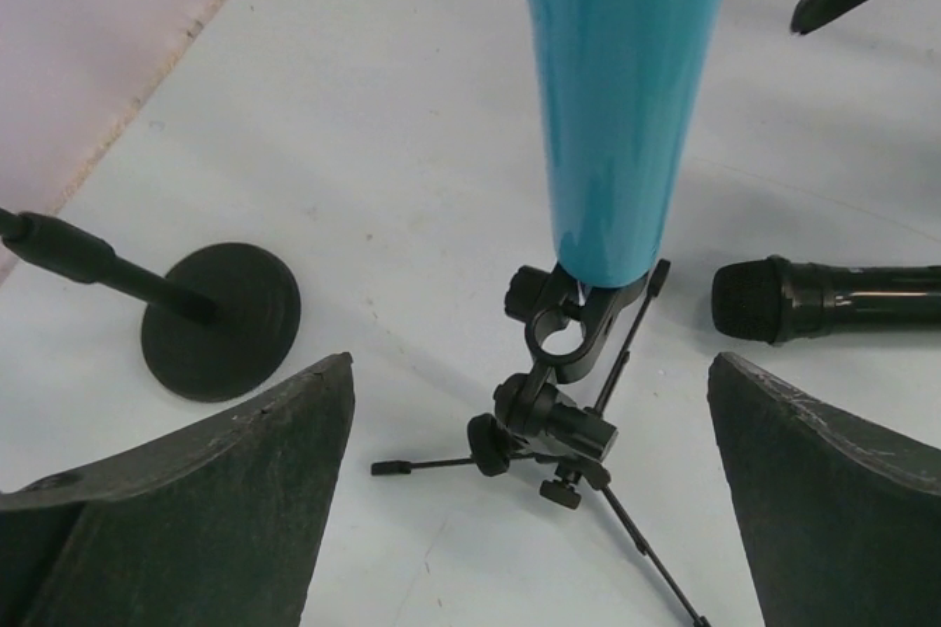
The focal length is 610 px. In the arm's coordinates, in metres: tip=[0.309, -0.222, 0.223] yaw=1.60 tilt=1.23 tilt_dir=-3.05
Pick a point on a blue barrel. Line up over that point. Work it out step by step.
Blue barrel: at (621, 6)
Spot straight below the gripper: (544, 384)
Error right in the picture: about 0.028 m
Error up in the picture: about 0.039 m
Picture right, in the arm's axes = (cos(yaw), sin(yaw)) = (cos(1.60), sin(1.60)) = (-0.029, 1.000)
Picture up, in the arm's axes = (-sin(yaw), cos(yaw)) = (-1.000, -0.029)
Move = error right * picture right + error up * picture up = 0.028 * (-0.029, 1.000) + 0.039 * (-1.000, -0.029) = (-0.040, 0.027) m
Goal = tip + move = (0.309, -0.222) + (-0.040, 0.027) = (0.269, -0.195) m
Length of the move = sqrt((-0.040)^2 + 0.027^2) = 0.048 m
Lined up before moving (within 0.02 m)? 0.048 >= 0.02, so no
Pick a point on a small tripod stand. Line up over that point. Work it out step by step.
Small tripod stand: at (539, 429)
Spot straight below the gripper: (544, 384)
Error right in the picture: about -0.001 m
Error up in the picture: about -0.012 m
Picture right, in the arm's axes = (cos(yaw), sin(yaw)) = (cos(1.60), sin(1.60)) = (-0.029, 1.000)
Picture up, in the arm's axes = (-sin(yaw), cos(yaw)) = (-1.000, -0.029)
Move = error right * picture right + error up * picture up = -0.001 * (-0.029, 1.000) + (-0.012) * (-1.000, -0.029) = (0.012, -0.001) m
Goal = tip + move = (0.309, -0.222) + (0.012, -0.001) = (0.321, -0.223) m
Length of the move = sqrt(0.012^2 + (-0.001)^2) = 0.012 m
Lined up before moving (within 0.02 m)? 0.012 < 0.02, so yes
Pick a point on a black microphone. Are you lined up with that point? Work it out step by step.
Black microphone: at (783, 300)
Spot straight below the gripper: (544, 384)
Error right in the picture: about 0.101 m
Error up in the picture: about 0.069 m
Picture right, in the arm's axes = (cos(yaw), sin(yaw)) = (cos(1.60), sin(1.60)) = (-0.029, 1.000)
Picture up, in the arm's axes = (-sin(yaw), cos(yaw)) = (-1.000, -0.029)
Move = error right * picture right + error up * picture up = 0.101 * (-0.029, 1.000) + 0.069 * (-1.000, -0.029) = (-0.072, 0.099) m
Goal = tip + move = (0.309, -0.222) + (-0.072, 0.099) = (0.237, -0.123) m
Length of the move = sqrt((-0.072)^2 + 0.099^2) = 0.122 m
Lined up (within 0.02 m)? 0.122 >= 0.02, so no
